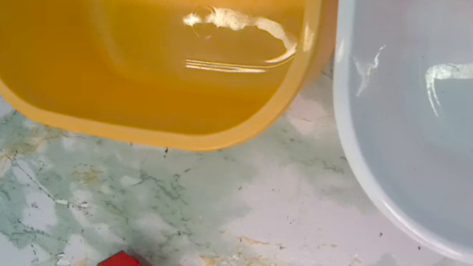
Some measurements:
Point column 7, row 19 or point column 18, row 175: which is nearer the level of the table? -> point column 18, row 175
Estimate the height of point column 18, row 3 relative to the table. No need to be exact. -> approx. 5cm
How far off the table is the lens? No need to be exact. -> approx. 21cm
